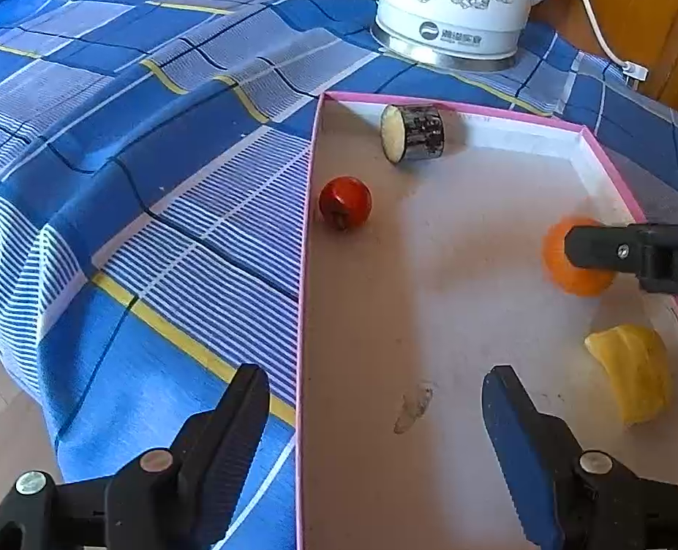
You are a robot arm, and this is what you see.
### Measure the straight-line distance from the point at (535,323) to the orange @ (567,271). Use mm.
31 millimeters

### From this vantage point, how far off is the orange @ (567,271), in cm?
18.5 centimeters

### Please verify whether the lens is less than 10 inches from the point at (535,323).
Yes

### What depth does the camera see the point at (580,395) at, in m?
0.176 meters

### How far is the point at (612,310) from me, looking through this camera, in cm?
20.7 centimeters

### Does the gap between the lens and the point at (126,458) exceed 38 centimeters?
No

